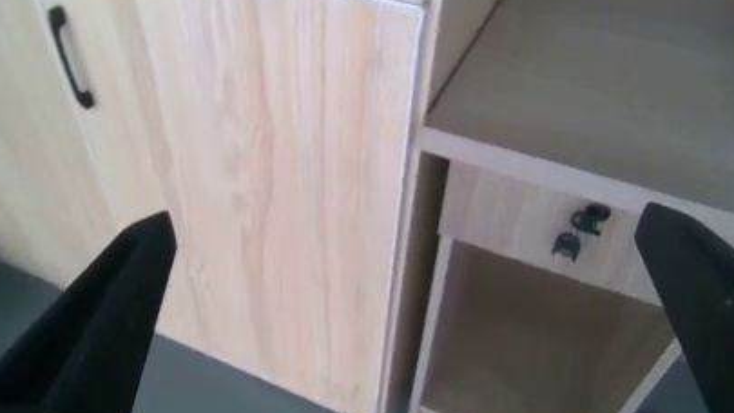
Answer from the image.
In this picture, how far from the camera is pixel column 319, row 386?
94.3cm

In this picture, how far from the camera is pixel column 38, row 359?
8.6cm

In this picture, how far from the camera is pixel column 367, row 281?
72.3cm

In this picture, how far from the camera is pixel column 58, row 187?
87.2cm

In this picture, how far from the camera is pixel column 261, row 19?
54.9cm

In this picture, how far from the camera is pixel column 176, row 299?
93.7cm

